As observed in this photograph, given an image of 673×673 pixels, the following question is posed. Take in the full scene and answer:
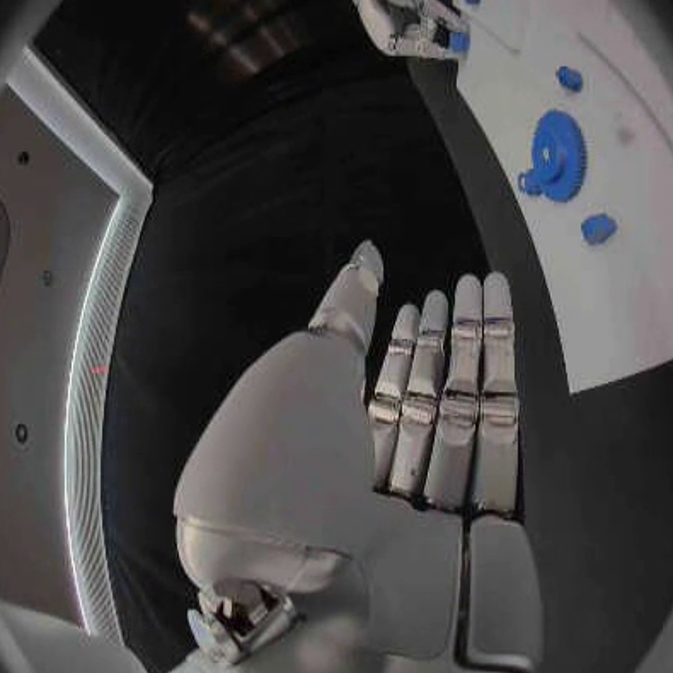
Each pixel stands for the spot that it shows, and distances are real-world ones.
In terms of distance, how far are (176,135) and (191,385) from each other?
4.462ft

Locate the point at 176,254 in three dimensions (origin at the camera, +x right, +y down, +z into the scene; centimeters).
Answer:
(-75.4, -32.1, 93.5)

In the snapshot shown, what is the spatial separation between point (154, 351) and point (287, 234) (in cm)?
64.4

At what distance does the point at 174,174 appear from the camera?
1.252 metres

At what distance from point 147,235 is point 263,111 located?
0.921m

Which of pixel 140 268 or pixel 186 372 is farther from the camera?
pixel 140 268

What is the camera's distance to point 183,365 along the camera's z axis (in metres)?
0.714

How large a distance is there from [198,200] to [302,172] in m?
0.604

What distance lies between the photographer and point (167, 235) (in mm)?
1013

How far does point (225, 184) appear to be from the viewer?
1011 millimetres

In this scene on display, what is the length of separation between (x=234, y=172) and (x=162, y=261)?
0.501 metres

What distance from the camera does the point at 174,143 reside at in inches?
44.33

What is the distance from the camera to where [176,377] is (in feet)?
2.305

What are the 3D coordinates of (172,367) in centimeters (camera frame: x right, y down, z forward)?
(-59.1, 7.9, 72.1)

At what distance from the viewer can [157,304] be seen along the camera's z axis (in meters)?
0.856

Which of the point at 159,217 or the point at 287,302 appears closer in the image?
the point at 287,302

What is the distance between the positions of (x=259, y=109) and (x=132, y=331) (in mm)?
1214

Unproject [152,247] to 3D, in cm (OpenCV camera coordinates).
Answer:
(-101.1, -40.8, 102.6)

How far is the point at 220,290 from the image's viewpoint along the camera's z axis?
31.08 inches

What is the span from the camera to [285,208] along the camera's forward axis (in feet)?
2.756
